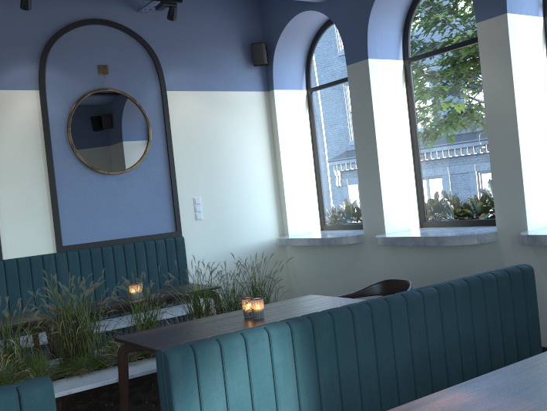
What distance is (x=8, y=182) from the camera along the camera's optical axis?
629 centimetres

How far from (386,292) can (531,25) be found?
2.45m

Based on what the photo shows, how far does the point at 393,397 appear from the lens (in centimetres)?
306

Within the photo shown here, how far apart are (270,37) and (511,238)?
380cm

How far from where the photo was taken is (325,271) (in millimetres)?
7359

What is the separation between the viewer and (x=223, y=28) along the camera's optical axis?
7.64 metres

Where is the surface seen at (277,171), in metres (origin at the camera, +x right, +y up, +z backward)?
(0.05, 0.39, -7.93)

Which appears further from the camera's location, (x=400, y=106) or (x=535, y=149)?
(x=400, y=106)

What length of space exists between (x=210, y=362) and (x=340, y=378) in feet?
2.10

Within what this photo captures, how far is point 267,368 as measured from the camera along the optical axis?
270cm

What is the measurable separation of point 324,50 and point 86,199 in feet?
10.3

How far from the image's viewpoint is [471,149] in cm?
620

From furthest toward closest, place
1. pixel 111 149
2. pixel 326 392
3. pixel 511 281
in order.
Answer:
pixel 111 149 → pixel 511 281 → pixel 326 392

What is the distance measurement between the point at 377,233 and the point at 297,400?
400cm

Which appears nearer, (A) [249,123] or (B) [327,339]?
(B) [327,339]

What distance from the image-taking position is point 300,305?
4.36 m

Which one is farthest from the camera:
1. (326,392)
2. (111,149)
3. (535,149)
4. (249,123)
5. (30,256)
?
(249,123)

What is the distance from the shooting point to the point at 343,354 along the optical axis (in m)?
2.91

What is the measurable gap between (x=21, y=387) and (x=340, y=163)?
5.86 m

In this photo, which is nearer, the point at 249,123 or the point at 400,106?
the point at 400,106

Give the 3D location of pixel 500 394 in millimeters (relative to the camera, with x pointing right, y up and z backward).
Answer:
(734, -611, -2185)

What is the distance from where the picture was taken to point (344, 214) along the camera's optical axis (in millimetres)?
7777

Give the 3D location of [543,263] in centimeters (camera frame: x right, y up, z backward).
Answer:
(205, -44, -513)
